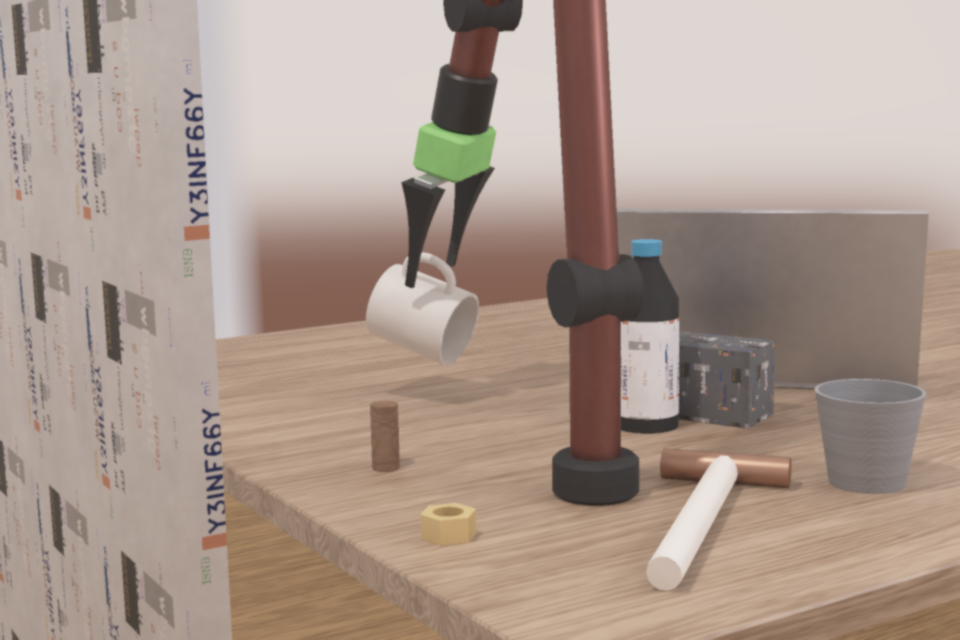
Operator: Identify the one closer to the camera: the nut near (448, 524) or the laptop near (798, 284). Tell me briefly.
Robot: Closer: the nut
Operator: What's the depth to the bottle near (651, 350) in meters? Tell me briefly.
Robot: Roughly 1.36 metres.
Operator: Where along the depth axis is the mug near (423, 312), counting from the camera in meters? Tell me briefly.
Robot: Looks like 1.46 metres.
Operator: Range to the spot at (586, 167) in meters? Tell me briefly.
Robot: Estimated at 1.12 metres.
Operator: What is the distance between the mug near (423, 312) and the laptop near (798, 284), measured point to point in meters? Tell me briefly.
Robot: Just about 0.40 metres.
